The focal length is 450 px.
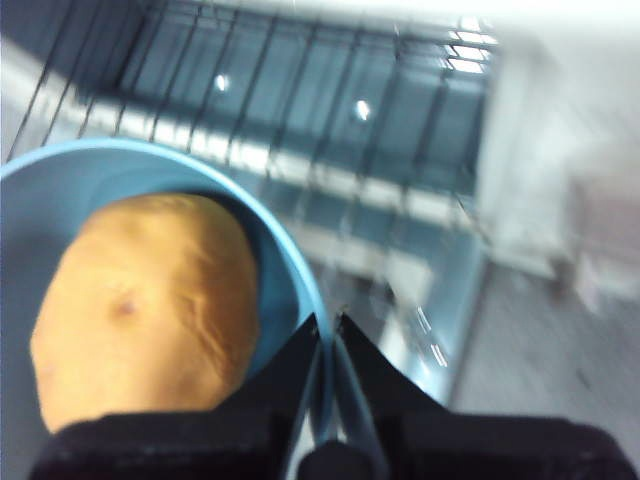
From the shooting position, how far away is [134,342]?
11.9 centimetres

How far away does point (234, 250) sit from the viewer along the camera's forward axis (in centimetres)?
14.3

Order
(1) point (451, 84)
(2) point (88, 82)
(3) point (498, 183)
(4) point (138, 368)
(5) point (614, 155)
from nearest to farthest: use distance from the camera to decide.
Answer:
1. (5) point (614, 155)
2. (4) point (138, 368)
3. (3) point (498, 183)
4. (1) point (451, 84)
5. (2) point (88, 82)

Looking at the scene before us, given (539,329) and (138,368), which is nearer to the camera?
(138,368)

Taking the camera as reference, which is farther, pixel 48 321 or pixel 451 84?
pixel 451 84

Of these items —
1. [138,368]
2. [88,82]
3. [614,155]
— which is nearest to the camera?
[614,155]

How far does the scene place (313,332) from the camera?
0.115 m

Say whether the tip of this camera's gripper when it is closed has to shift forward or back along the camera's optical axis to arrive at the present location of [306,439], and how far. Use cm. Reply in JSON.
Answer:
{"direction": "back", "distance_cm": 3.9}

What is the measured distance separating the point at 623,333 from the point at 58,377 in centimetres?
24.9

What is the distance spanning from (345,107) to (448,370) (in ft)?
0.553

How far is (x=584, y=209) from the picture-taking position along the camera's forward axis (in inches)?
4.96

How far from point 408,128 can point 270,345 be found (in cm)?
16.8

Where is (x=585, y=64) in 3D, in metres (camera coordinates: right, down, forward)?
(0.043, -0.029, 0.075)

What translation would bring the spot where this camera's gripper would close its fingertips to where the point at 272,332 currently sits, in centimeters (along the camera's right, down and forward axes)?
(-1.9, 0.7, 2.4)

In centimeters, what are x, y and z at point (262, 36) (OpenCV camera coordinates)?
(-4.6, -14.1, 31.5)

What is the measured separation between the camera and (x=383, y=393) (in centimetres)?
8.7

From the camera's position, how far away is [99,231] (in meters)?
0.128

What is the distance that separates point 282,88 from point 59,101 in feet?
0.457

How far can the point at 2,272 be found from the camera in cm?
14.4

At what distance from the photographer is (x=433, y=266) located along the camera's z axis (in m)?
0.263

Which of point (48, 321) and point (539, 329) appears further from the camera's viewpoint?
point (539, 329)

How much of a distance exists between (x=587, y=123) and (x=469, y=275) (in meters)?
0.178

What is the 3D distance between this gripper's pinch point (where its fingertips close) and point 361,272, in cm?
14.1

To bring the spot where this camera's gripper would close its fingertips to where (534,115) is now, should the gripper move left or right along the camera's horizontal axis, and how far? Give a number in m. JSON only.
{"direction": "right", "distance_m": 0.043}

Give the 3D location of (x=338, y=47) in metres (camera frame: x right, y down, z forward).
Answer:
(0.007, -0.125, 0.296)

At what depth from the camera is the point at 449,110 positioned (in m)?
0.266

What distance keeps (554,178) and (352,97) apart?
0.616 ft
